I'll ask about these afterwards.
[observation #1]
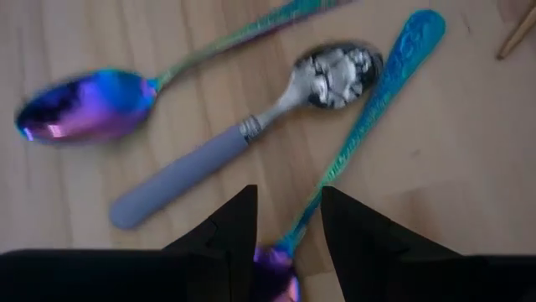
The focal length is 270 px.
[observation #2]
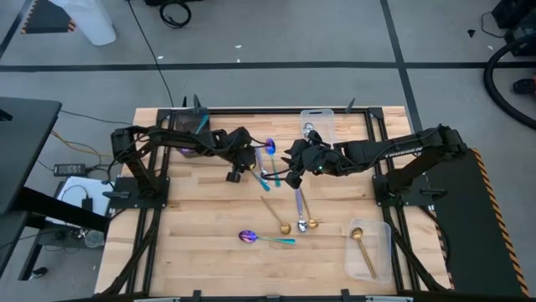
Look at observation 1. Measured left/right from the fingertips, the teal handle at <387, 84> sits 48 millimetres right.
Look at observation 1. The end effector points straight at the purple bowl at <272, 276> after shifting 9 millimetres left and 41 millimetres down.
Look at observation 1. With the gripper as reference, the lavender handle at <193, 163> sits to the left.
